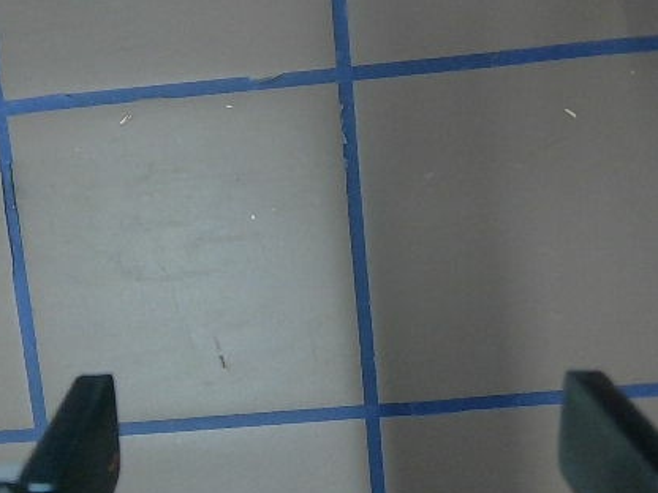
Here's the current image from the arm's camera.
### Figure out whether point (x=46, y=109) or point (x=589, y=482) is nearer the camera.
Point (x=589, y=482), it seems.

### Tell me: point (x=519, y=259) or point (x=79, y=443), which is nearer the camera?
point (x=79, y=443)

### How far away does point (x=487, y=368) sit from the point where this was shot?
I'd estimate 53.2 cm.

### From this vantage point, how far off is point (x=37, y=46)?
Around 48.6 cm.

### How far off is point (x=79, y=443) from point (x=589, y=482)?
That's roughly 8.8 cm.

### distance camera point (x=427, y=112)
Depth: 49.8 cm.

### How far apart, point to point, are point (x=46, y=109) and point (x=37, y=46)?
Roughly 4.3 cm in a straight line.

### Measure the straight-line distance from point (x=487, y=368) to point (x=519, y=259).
The distance is about 8.1 cm.

